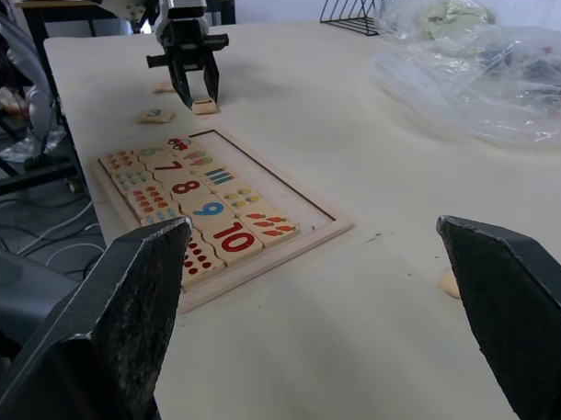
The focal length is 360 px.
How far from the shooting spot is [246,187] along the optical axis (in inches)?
10.74

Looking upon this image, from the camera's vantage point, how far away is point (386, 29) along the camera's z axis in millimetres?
694

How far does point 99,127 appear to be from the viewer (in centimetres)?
37.3

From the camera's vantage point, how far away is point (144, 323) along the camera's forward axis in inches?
2.73

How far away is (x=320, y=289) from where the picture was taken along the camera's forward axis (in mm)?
201

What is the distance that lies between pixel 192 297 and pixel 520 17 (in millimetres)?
903

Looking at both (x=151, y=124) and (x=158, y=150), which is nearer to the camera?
(x=158, y=150)

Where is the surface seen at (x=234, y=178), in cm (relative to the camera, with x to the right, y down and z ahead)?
(-3.7, -2.5, 28.2)

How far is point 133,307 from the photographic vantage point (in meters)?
0.065

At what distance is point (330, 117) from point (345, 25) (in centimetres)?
56.5

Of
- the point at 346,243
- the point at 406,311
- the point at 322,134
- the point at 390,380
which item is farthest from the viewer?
the point at 322,134

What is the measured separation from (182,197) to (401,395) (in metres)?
0.187

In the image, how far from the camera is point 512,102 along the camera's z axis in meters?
0.417

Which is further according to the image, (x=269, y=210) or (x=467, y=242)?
(x=269, y=210)

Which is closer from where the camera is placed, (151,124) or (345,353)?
(345,353)

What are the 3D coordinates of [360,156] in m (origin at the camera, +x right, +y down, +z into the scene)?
(0.073, -0.049, 0.326)

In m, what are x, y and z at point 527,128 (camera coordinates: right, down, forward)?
(0.257, -0.085, 0.366)

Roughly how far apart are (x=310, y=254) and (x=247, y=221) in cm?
4.7

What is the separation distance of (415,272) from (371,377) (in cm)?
7.5

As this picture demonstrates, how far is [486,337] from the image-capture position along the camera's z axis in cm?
8.1

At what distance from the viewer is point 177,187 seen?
27.1 cm

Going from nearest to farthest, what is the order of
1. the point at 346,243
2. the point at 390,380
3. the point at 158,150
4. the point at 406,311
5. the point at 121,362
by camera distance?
the point at 121,362 < the point at 390,380 < the point at 406,311 < the point at 346,243 < the point at 158,150
